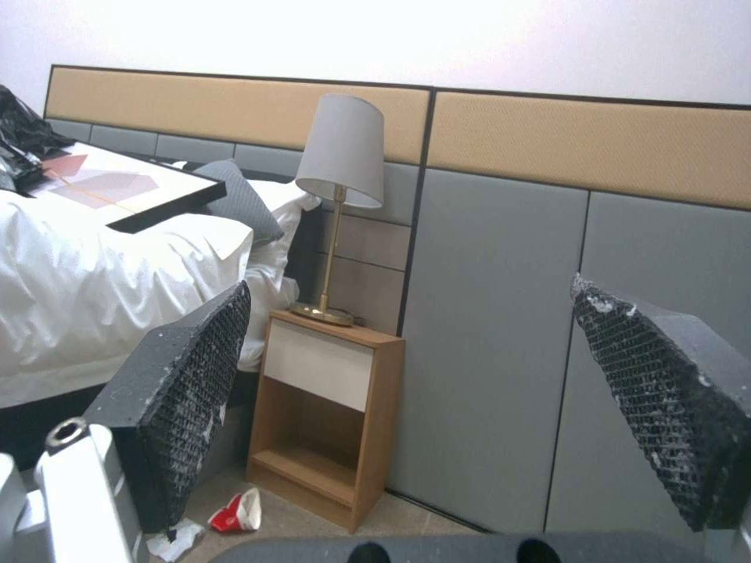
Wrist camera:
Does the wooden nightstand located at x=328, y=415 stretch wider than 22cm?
yep

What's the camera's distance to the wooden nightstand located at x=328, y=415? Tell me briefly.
Measured from the camera, the wooden nightstand located at x=328, y=415 is 146.6cm away.

